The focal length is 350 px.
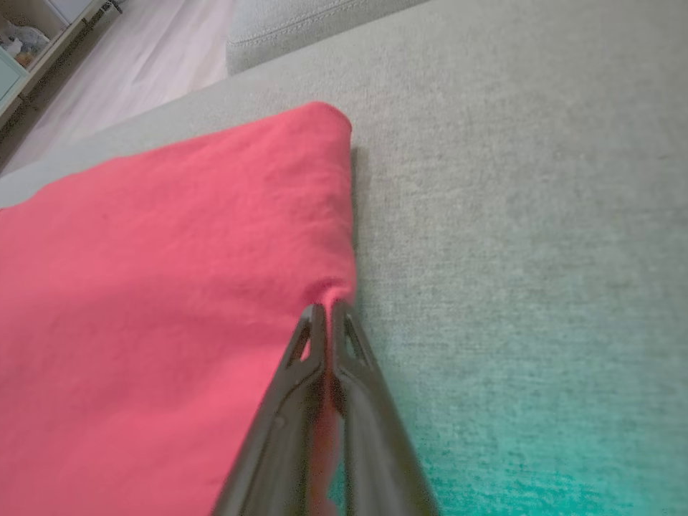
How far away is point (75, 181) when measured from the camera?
16.2 cm

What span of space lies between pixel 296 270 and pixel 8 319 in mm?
122

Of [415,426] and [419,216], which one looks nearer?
[415,426]

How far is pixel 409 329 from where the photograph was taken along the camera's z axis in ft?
0.355

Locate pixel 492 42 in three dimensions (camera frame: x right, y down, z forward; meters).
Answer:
(0.069, -0.101, 0.174)

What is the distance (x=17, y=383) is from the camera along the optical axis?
11.6 cm

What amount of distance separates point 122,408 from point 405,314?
93mm

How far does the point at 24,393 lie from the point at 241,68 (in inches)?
16.57

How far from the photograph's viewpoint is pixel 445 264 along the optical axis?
116mm

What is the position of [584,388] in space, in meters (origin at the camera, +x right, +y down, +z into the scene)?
(0.059, 0.032, 0.087)

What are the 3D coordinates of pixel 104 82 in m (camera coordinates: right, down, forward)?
(-1.157, -0.852, 1.686)

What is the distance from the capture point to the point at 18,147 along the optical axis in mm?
1710

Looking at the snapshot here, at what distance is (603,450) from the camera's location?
0.260 feet

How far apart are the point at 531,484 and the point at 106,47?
8.986 ft

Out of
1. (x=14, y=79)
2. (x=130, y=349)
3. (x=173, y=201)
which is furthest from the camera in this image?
(x=14, y=79)

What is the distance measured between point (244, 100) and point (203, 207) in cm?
14.2

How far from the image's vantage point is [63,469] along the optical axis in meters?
0.098

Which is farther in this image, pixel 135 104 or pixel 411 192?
pixel 135 104

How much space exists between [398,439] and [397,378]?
0.043m

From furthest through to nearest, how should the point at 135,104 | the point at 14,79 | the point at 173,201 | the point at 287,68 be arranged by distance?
the point at 14,79
the point at 135,104
the point at 287,68
the point at 173,201

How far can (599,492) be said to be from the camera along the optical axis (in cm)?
7.5

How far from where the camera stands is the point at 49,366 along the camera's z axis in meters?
0.114
